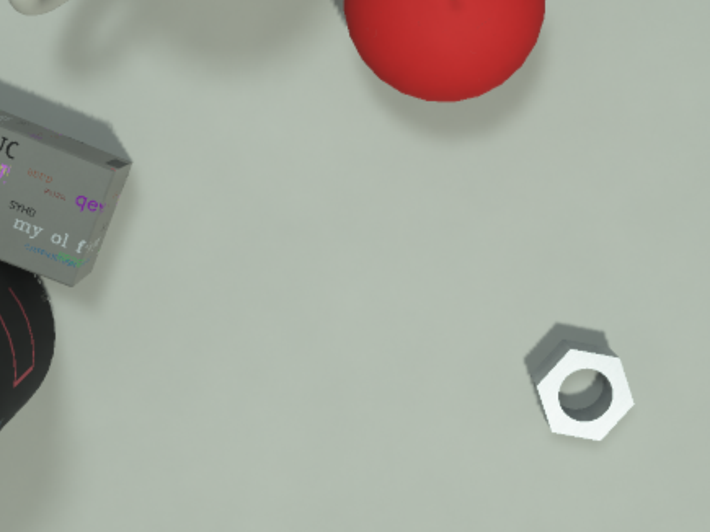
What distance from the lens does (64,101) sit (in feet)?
1.47

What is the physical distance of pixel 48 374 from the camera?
0.47m

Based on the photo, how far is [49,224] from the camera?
1.381ft

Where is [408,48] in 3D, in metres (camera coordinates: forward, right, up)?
(0.390, 0.017, 0.069)

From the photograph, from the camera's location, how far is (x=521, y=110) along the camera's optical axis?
451 mm

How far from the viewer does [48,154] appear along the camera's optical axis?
0.42m

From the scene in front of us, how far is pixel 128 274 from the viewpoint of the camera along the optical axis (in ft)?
1.51

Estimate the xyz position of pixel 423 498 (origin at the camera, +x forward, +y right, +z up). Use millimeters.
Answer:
(474, 27, -90)

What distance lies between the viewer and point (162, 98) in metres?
0.45

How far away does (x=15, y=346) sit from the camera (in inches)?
15.92

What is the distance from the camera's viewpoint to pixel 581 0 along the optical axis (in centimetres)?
44.5
